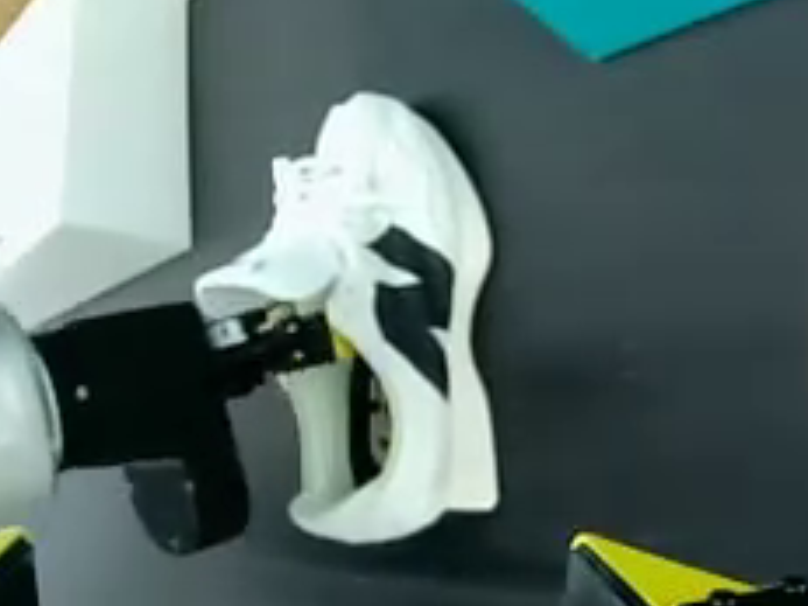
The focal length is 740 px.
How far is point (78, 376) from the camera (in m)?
0.290
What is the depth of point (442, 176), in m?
0.450
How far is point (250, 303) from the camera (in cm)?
38.9
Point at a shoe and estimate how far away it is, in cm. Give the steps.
Pixel: (376, 246)
Opposite edges: (299, 158), (451, 508)
Size in pixels = sqrt((451 - 299)**2 + (508 - 158)**2) = 382 px
Real size ~ 23.4 cm
Depth = focal length * real size / size in pixels = 740 * 23.4 / 382 = 45.3 cm
